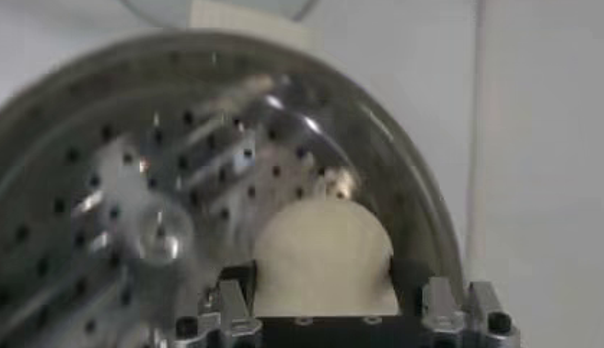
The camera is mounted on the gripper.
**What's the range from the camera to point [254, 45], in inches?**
Depth: 11.1 in.

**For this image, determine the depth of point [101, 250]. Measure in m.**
Roughly 0.295 m from the viewpoint.

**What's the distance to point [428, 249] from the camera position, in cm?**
Maybe 31.5 cm.

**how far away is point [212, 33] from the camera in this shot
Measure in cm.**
About 27.2 cm from the camera.

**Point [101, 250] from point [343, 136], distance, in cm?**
My estimate is 17.4 cm.

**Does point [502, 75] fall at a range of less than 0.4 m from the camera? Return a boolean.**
false

